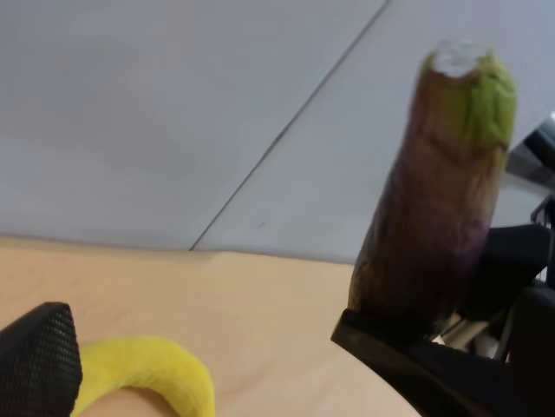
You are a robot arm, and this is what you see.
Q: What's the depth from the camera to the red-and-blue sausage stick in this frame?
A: There isn't a red-and-blue sausage stick in this view.
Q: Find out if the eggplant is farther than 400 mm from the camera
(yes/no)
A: no
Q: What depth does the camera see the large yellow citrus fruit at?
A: I can't answer that: there isn't a large yellow citrus fruit in the photo.
